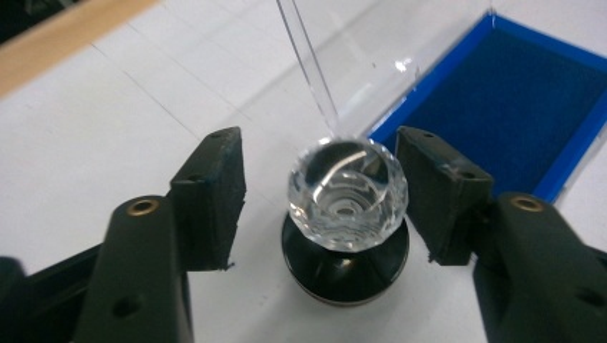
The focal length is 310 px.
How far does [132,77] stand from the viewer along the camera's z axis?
217mm

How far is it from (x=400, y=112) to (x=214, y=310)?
133 mm

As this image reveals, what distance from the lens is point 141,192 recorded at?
0.172 metres

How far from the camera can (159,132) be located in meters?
0.191

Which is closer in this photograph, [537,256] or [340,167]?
[537,256]

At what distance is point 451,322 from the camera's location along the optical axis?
5.06 inches

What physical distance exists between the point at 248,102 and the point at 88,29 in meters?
0.196

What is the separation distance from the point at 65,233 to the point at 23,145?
3.10 inches

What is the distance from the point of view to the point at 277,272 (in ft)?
0.475

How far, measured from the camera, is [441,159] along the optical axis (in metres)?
0.087

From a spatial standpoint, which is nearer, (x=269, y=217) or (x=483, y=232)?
(x=483, y=232)

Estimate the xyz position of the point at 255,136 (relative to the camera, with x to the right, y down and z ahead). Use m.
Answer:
(-0.028, -0.021, 0.183)

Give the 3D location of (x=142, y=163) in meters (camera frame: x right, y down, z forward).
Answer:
(-0.094, -0.004, 0.181)

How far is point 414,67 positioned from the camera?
0.648 feet

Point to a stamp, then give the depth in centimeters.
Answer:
(347, 193), 9.1 centimeters

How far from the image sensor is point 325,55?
0.688ft

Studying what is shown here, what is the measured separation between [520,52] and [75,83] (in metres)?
0.290
